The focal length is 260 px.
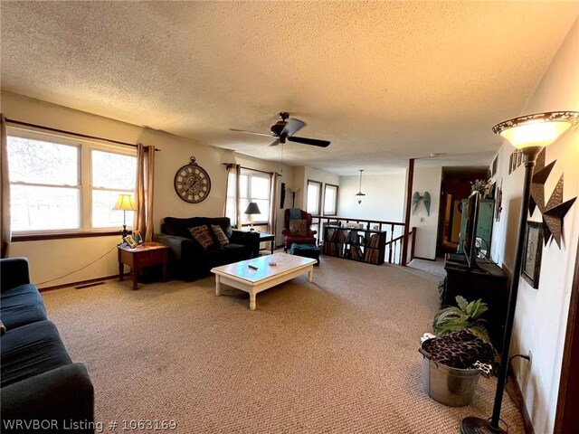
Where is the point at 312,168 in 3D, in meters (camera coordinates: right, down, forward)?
(0.69, -1.44, 7.61)

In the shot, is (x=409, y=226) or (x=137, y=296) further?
(x=409, y=226)

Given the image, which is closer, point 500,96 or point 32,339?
point 32,339

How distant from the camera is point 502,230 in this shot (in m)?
3.13

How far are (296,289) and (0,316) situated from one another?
9.47 ft

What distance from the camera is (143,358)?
6.65 feet

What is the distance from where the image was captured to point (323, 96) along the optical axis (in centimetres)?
258

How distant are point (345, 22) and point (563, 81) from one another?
4.57 feet

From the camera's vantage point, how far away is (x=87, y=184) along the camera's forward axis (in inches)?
140

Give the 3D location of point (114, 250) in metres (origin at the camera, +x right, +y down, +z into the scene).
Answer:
(-2.66, 0.50, 3.89)

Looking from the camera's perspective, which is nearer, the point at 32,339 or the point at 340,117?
the point at 32,339

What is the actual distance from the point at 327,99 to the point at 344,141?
5.84ft

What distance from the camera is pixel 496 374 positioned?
2014 mm

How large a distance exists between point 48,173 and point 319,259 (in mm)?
4706

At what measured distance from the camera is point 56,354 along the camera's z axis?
1.37m

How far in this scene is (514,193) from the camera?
2721 millimetres

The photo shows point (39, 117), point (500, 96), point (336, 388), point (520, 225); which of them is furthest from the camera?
point (39, 117)

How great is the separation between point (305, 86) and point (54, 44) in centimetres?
194

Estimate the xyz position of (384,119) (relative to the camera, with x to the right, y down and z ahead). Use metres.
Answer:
(1.19, -1.22, 3.22)

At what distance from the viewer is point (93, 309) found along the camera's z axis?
2822mm

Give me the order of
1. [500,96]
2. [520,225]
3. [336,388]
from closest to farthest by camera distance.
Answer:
[520,225], [336,388], [500,96]

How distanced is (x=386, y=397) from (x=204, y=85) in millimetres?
2974

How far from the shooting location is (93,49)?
6.32ft
